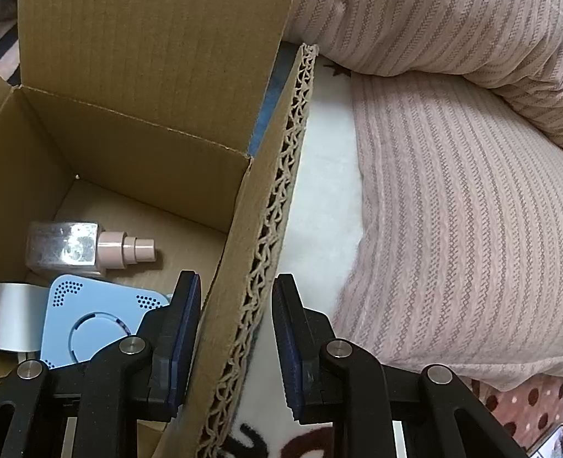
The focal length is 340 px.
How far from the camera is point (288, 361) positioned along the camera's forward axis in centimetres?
8.3

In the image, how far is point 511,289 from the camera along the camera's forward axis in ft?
0.571

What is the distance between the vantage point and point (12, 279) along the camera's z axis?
0.168 metres

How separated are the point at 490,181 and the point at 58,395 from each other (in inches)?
10.07

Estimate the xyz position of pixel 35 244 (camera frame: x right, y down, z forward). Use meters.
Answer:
(-0.158, 0.014, 0.178)

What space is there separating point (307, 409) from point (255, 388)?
155 mm

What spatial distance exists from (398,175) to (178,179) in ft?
0.512

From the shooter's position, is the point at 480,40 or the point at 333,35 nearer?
the point at 480,40

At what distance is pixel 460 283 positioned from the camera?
18.1 centimetres

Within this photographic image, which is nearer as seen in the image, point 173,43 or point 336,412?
point 336,412

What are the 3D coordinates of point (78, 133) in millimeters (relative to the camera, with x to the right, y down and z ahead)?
(-112, -52, 160)

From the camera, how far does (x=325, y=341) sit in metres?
0.085

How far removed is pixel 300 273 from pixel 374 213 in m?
0.070

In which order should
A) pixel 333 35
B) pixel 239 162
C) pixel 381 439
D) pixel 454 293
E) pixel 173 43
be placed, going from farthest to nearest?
pixel 333 35
pixel 454 293
pixel 239 162
pixel 173 43
pixel 381 439

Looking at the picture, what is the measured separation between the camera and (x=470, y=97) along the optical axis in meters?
0.267

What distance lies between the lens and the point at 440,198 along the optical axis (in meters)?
0.209

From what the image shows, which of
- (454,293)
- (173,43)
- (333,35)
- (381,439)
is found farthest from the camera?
(333,35)

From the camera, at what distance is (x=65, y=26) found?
10.5 centimetres

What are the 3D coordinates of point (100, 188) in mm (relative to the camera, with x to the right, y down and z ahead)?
(-132, -28, 222)

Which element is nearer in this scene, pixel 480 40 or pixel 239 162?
pixel 239 162

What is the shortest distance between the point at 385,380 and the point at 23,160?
8.21 inches

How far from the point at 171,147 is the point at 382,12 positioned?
0.628 ft

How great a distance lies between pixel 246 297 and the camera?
85 millimetres
